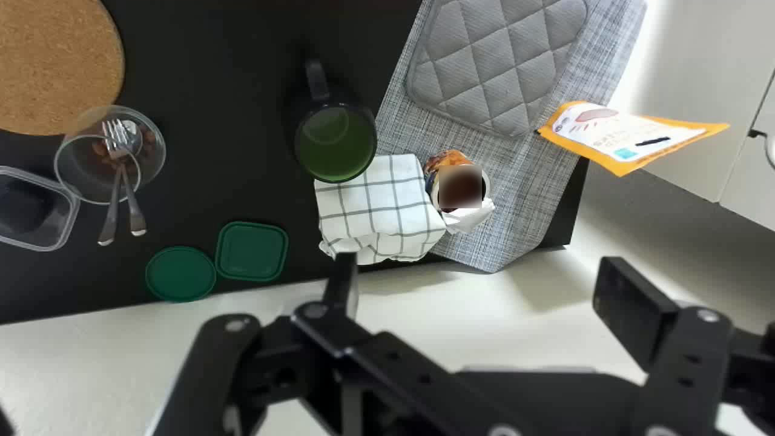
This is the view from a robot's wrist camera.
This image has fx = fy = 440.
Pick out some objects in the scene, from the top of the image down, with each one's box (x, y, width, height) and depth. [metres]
- round cork trivet: [0, 0, 124, 135], 0.456 m
- gray quilted potholder: [407, 0, 183, 137], 0.576 m
- gray woven placemat: [377, 0, 268, 272], 0.680 m
- black mug: [288, 59, 89, 124], 0.471 m
- orange and white packet: [538, 101, 191, 76], 0.503 m
- clear plastic cup: [54, 105, 112, 100], 0.499 m
- metal fork: [102, 119, 45, 117], 0.489 m
- checkered cloth: [314, 154, 132, 111], 0.588 m
- clear plastic container: [0, 166, 80, 85], 0.524 m
- green square lid: [216, 222, 72, 60], 0.620 m
- green round lid: [145, 246, 72, 56], 0.606 m

